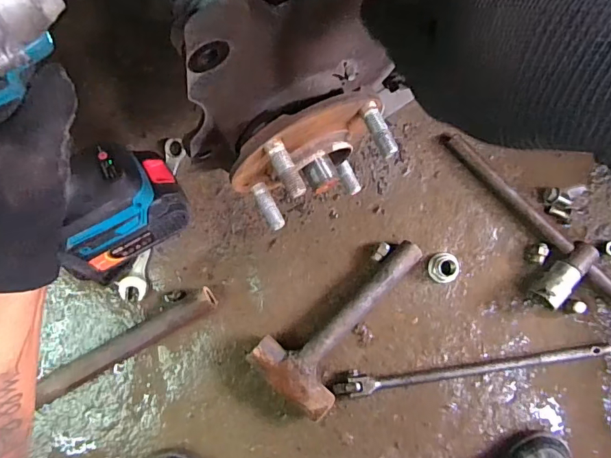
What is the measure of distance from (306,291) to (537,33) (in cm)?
51.0

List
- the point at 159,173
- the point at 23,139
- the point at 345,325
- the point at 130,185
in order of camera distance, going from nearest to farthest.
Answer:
the point at 23,139 → the point at 130,185 → the point at 159,173 → the point at 345,325

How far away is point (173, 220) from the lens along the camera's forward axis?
0.39m

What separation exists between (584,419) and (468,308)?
0.728 feet

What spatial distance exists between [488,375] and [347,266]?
243 mm

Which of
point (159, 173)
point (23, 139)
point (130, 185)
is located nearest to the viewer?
point (23, 139)

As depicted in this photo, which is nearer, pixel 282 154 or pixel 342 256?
pixel 282 154

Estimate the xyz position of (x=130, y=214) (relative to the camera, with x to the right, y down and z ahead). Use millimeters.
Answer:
(-136, -10, 360)

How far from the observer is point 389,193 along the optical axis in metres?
0.63

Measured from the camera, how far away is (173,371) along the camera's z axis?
24.29 inches

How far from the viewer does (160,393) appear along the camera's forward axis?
61.5 cm

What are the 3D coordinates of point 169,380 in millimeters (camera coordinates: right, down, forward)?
(-187, 209, 616)

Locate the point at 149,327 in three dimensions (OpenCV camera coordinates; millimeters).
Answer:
(-206, 131, 599)

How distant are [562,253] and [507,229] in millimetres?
75

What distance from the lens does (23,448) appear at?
305 mm

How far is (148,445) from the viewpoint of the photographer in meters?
0.61

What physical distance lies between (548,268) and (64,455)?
0.70 m

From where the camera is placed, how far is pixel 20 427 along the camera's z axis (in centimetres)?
30.0

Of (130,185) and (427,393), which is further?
(427,393)

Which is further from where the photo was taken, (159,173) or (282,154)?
(159,173)

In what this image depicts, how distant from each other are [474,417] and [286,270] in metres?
0.33

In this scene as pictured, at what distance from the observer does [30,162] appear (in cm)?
27.2

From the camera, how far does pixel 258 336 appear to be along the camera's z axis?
611 millimetres
